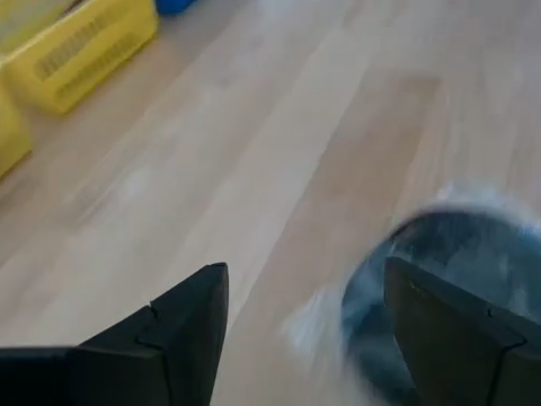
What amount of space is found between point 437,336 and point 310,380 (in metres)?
0.082

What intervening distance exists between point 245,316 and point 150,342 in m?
0.109

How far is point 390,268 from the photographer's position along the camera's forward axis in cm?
10.2

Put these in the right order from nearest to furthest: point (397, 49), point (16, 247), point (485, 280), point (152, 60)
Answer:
point (485, 280)
point (16, 247)
point (397, 49)
point (152, 60)

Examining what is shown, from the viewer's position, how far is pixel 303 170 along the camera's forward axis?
0.206m

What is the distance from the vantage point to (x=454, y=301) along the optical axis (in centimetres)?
7.6

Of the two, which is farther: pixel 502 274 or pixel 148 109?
pixel 148 109

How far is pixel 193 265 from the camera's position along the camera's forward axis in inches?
7.20

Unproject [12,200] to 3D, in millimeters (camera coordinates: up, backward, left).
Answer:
(2, -238, 169)

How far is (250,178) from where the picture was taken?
0.687 ft

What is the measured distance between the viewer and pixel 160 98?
274 mm

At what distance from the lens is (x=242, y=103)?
0.829 ft

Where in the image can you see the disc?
(470, 281)

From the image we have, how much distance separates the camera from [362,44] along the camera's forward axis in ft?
0.883

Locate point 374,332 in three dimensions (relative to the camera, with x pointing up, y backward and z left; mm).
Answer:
(-51, -144, -41)

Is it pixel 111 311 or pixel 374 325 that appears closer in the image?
pixel 374 325

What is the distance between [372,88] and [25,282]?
23.5 centimetres
